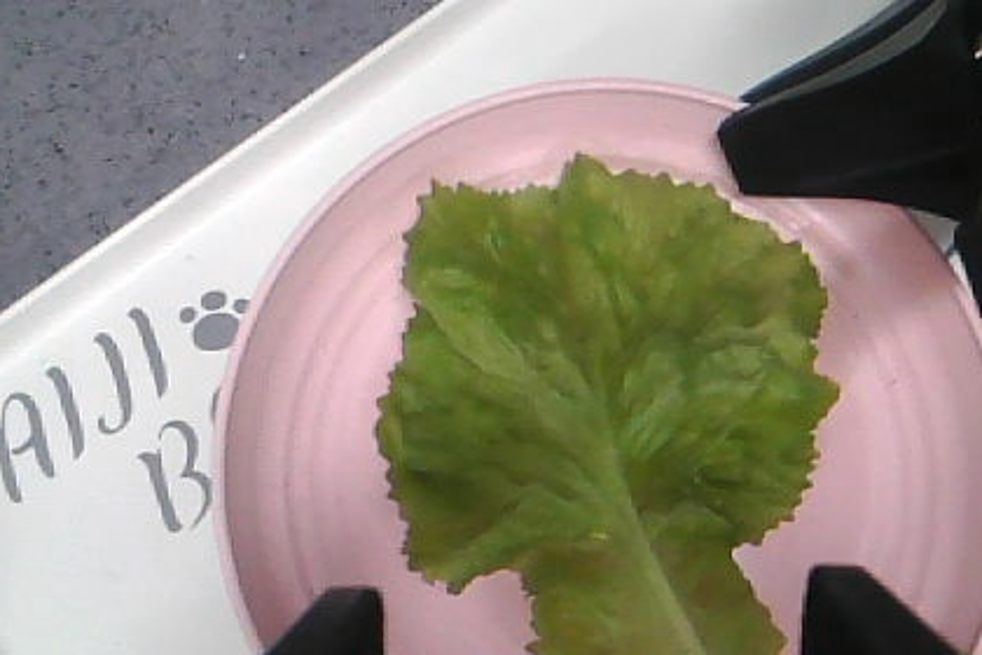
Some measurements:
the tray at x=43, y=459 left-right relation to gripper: left
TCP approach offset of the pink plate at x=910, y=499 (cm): 17.9
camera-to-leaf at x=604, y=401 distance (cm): 25.0
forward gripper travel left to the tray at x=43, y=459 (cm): 20.8
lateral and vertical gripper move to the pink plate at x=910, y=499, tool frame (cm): right by 9.2 and down by 8.0
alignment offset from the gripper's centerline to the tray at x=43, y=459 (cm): left by 15.5 and down by 8.0
